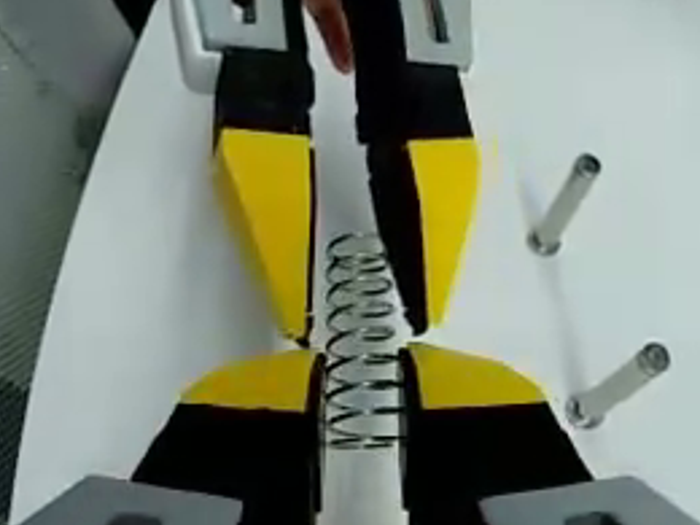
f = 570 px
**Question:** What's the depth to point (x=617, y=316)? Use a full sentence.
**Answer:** The depth of point (x=617, y=316) is 24.1 cm.

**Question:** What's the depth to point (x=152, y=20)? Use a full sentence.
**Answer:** The depth of point (x=152, y=20) is 32.8 cm.

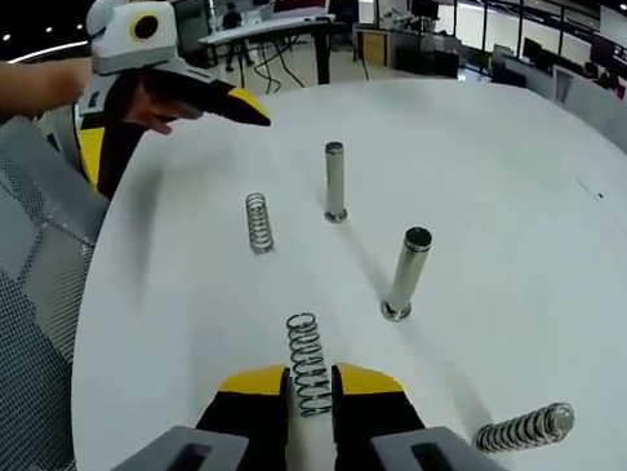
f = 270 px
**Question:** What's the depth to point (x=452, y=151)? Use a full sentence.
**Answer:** The depth of point (x=452, y=151) is 27.5 cm.

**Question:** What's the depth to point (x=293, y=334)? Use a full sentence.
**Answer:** The depth of point (x=293, y=334) is 13.6 cm.

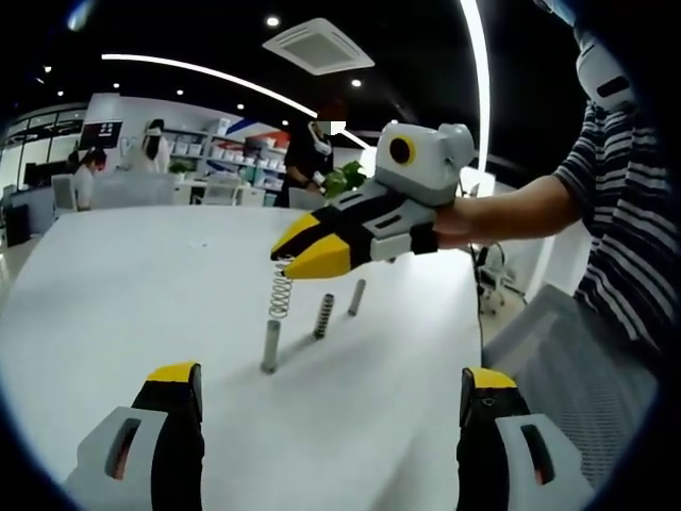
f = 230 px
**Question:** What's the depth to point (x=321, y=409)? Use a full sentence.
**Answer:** The depth of point (x=321, y=409) is 16.7 cm.

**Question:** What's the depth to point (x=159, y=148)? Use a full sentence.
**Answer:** The depth of point (x=159, y=148) is 154.0 cm.

